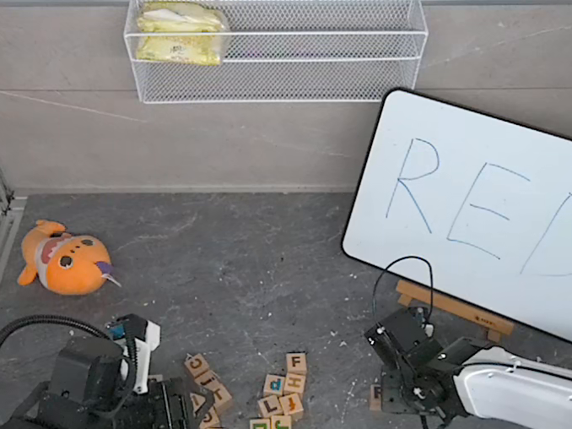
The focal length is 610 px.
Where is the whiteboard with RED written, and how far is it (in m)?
(542, 230), 0.922 m
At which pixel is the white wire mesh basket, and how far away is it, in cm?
(178, 58), 88.2 cm
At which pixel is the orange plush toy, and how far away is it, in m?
(67, 263), 1.011 m
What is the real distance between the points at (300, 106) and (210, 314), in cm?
40.6
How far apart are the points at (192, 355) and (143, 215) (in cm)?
34.0
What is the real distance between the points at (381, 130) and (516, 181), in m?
0.217
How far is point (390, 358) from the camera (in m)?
0.761
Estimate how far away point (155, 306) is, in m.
1.069
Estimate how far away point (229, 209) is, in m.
1.213
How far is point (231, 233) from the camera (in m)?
1.173
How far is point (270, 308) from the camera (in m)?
1.062
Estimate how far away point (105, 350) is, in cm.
60.0
